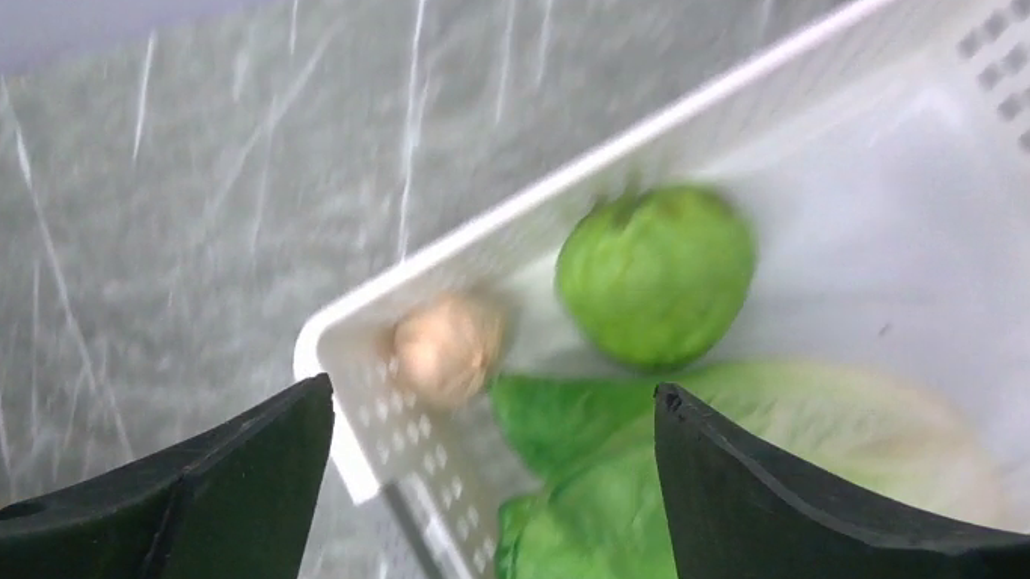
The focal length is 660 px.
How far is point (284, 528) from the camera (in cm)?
12.0
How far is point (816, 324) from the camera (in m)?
0.282
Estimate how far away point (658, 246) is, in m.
0.227
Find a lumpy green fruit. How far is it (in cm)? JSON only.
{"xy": [655, 263], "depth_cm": 22.7}
